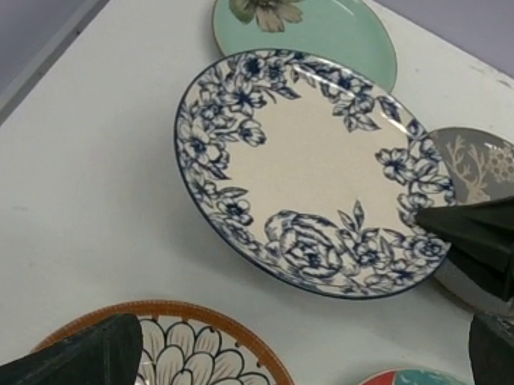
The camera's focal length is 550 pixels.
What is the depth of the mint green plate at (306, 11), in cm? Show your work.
Actual size ≈ 19.2 cm
Edges: (214, 2), (391, 39)
Size in the image = √((391 - 214)² + (39 - 2)²) = 181 px
Depth = focal length × actual size / size in the image = 550 × 19.2 / 181 = 58.3 cm
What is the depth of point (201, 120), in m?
0.36
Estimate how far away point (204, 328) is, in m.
0.39
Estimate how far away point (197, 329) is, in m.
0.39
